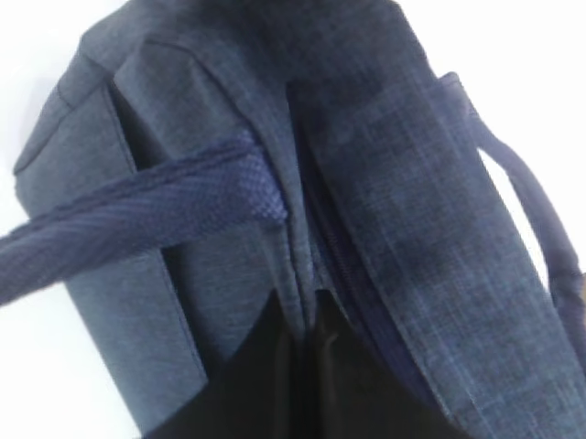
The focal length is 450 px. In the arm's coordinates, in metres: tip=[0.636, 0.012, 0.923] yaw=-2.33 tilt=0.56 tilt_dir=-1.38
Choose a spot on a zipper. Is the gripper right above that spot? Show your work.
Zipper: pixel (334, 265)
Going straight down, the gripper lands at: (206, 282)
Offset right in the image: about 0.015 m
Offset up in the image: about 0.018 m
Image right, in the arm's axes = (cos(yaw), sin(yaw)) = (cos(-2.33), sin(-2.33)) = (-0.688, -0.725)
Image up, in the arm's axes = (-sin(yaw), cos(yaw)) = (0.725, -0.688)
Move = offset right * image right + offset up * image up = 0.015 * (-0.688, -0.725) + 0.018 * (0.725, -0.688) = (0.003, -0.023) m
Goal = tip + move = (0.636, 0.012) + (0.003, -0.023) = (0.639, -0.011) m
Distance to move = sqrt(0.003^2 + (-0.023)^2) = 0.023 m
Lined up (within 0.02 m)? 0.023 >= 0.02, so no
